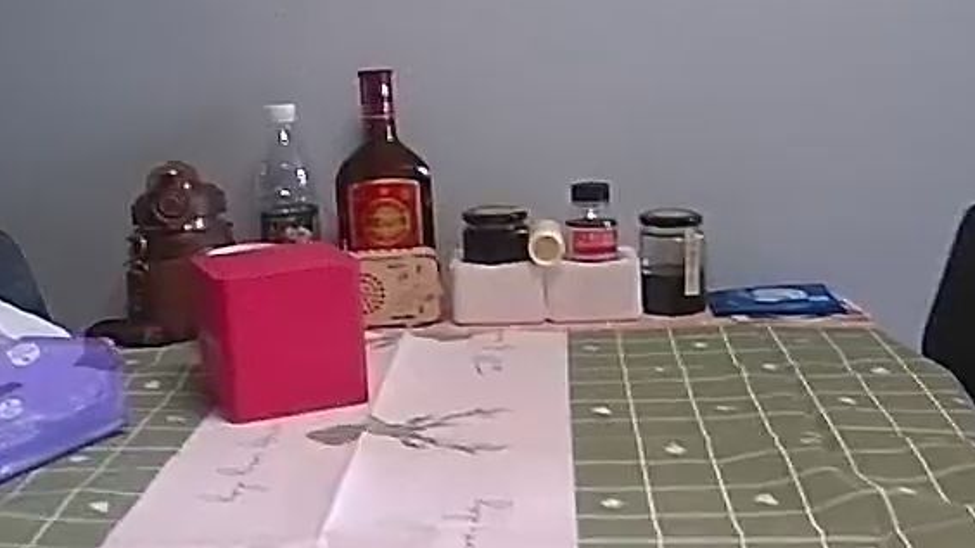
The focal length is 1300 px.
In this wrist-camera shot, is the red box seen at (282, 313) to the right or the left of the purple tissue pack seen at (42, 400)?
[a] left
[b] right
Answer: b
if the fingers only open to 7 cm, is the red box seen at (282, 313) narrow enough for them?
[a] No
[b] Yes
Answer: a
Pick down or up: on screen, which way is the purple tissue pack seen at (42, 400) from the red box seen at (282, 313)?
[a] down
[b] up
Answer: a
